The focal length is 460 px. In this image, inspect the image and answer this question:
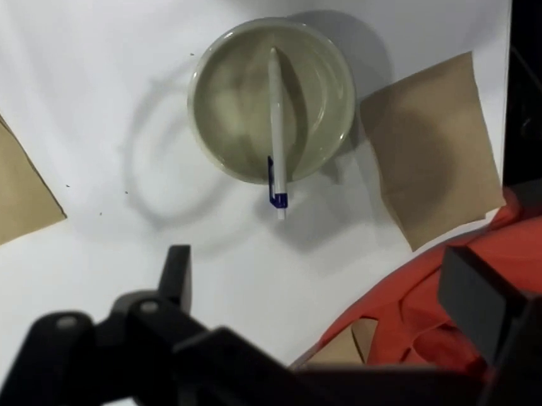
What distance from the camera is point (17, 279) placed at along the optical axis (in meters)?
0.480

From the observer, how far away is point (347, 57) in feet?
1.387

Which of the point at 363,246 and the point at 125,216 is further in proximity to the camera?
the point at 363,246

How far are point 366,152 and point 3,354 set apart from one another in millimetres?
477

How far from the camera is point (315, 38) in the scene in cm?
36.5

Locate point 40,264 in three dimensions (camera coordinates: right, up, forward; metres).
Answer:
(-0.247, -0.066, 0.475)

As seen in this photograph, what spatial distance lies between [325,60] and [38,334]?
341 mm

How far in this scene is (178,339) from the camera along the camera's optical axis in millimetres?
97

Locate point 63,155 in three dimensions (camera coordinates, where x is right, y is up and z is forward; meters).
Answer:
(-0.198, 0.046, 0.425)

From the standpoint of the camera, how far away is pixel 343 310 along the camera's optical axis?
550 mm

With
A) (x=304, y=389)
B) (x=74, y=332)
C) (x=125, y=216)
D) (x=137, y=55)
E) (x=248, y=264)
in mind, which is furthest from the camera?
(x=248, y=264)

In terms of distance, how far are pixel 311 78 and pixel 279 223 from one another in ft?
0.498

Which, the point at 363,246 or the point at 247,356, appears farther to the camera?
the point at 363,246

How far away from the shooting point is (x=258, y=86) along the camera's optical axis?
1.370 feet

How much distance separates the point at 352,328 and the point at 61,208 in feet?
1.129

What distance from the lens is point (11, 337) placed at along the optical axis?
0.514 metres

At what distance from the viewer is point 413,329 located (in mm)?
507

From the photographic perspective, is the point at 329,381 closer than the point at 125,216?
Yes

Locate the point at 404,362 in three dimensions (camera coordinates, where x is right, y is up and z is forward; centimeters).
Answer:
(14.2, -17.2, 51.1)

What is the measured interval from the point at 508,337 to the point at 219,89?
34.5 cm

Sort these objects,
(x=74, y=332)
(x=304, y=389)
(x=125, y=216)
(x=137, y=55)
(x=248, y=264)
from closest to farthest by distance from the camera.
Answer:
1. (x=304, y=389)
2. (x=74, y=332)
3. (x=137, y=55)
4. (x=125, y=216)
5. (x=248, y=264)

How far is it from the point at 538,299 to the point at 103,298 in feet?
1.523

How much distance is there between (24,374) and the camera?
0.087m
